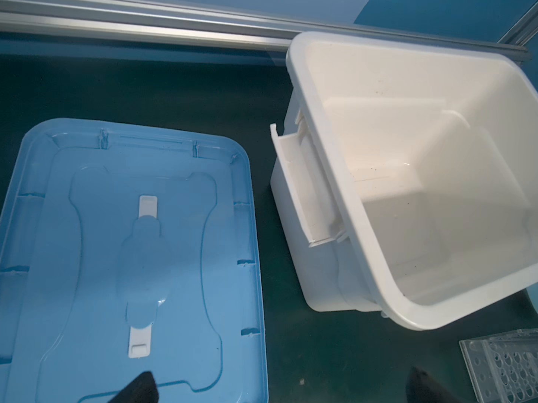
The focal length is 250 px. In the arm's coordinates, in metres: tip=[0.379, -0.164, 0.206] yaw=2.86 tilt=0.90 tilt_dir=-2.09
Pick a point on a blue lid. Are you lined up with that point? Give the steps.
Blue lid: at (121, 289)
Going straight down, the gripper lands at: (226, 361)
Error right in the picture ≈ -0.107 m
Error up in the picture ≈ 0.063 m
Picture right, in the arm's axes = (cos(yaw), sin(yaw)) = (cos(2.86), sin(2.86)) = (-0.961, 0.278)
Picture up, in the arm's axes = (-sin(yaw), cos(yaw)) = (-0.278, -0.961)
Move = error right × picture right + error up × picture up = -0.107 × (-0.961, 0.278) + 0.063 × (-0.278, -0.961) = (0.085, -0.090) m
Target = tip + move = (0.379, -0.164) + (0.085, -0.090) = (0.464, -0.254) m
Length of the move = √(0.085² + (-0.090)²) = 0.124 m
Lined up (within 0.02 m)? 0.124 ≥ 0.02, so no
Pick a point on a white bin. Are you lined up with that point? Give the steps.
White bin: at (442, 199)
Going straight down, the gripper lands at: (226, 361)
Error right in the picture ≈ 0.330 m
Error up in the picture ≈ 0.216 m
Picture right, in the arm's axes = (cos(yaw), sin(yaw)) = (cos(2.86), sin(2.86)) = (-0.961, 0.278)
Picture up, in the arm's axes = (-sin(yaw), cos(yaw)) = (-0.278, -0.961)
Move = error right × picture right + error up × picture up = 0.330 × (-0.961, 0.278) + 0.216 × (-0.278, -0.961) = (-0.377, -0.116) m
Target = tip + move = (0.379, -0.164) + (-0.377, -0.116) = (0.002, -0.280) m
Length of the move = √((-0.377)² + (-0.116)²) = 0.394 m
Lined up (within 0.02 m)? 0.394 ≥ 0.02, so no
